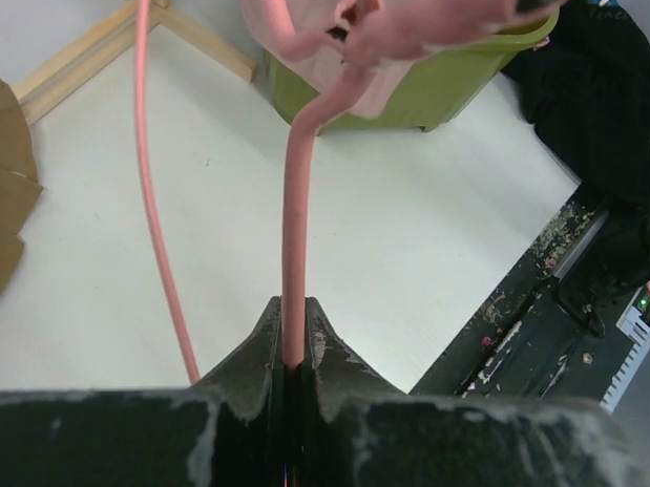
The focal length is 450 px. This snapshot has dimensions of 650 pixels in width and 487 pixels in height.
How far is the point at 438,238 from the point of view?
509mm

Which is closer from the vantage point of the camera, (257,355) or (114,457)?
(114,457)

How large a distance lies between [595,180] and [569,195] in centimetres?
3.9

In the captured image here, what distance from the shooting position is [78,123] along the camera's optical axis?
45.3cm

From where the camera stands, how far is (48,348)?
368 millimetres

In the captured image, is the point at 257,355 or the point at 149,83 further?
the point at 149,83

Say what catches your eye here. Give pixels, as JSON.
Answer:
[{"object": "hanger", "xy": [298, 203]}]

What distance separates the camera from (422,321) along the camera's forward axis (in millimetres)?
467

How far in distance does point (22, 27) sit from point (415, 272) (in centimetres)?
50.5

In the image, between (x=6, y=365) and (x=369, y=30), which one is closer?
(x=369, y=30)

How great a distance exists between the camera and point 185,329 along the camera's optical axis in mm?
404

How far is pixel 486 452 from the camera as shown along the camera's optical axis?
0.101 feet

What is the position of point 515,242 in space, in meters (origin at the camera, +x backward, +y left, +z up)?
(-0.534, -0.218, 0.001)

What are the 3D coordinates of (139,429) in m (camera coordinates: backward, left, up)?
(-0.031, 0.013, -0.013)

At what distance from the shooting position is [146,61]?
0.50m

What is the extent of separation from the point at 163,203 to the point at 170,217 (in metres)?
0.02

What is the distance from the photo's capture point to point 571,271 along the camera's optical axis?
20.84 inches

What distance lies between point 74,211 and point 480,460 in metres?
0.46
